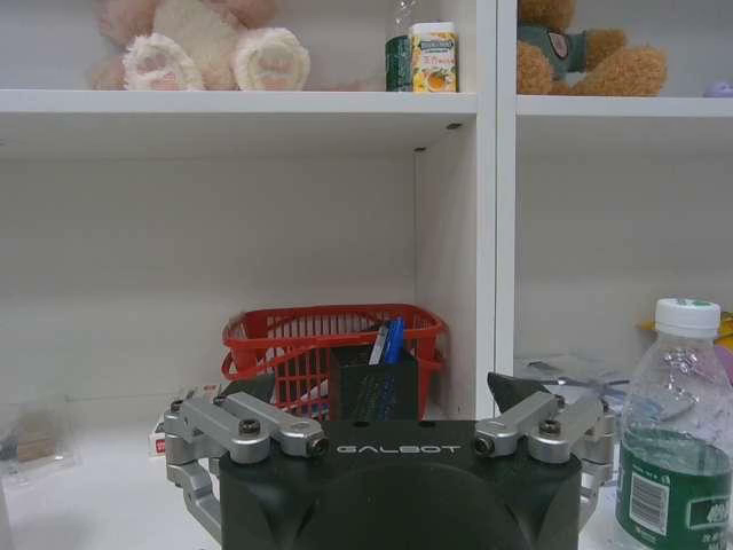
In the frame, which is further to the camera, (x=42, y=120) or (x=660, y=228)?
(x=660, y=228)

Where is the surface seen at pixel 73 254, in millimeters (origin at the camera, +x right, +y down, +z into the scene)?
(-388, -33, 597)

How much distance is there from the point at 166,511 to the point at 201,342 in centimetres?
29.4

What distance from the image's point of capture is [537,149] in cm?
59.6

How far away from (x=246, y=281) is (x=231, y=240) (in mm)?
61

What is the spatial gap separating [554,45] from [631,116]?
18.8 cm

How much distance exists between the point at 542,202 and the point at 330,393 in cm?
44.4

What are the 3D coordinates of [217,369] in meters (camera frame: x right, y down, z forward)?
(-0.208, 0.129, 0.639)

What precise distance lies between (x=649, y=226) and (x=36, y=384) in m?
0.937

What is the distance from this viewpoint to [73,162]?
58.3cm

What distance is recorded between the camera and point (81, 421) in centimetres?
54.8

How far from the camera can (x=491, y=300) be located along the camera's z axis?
429 mm

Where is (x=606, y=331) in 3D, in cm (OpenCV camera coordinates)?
(39.2, 8.5, 71.6)

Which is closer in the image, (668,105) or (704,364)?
(704,364)

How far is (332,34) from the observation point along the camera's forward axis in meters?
0.609

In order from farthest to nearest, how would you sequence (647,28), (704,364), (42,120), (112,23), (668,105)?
(647,28) → (112,23) → (668,105) → (42,120) → (704,364)

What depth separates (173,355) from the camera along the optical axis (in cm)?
62.9

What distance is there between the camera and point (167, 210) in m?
0.606

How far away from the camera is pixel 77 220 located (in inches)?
23.33

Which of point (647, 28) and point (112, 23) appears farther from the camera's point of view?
point (647, 28)

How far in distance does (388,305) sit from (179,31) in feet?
1.383

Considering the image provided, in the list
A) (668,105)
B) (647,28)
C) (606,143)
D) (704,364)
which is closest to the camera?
(704,364)

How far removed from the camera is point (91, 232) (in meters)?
0.596
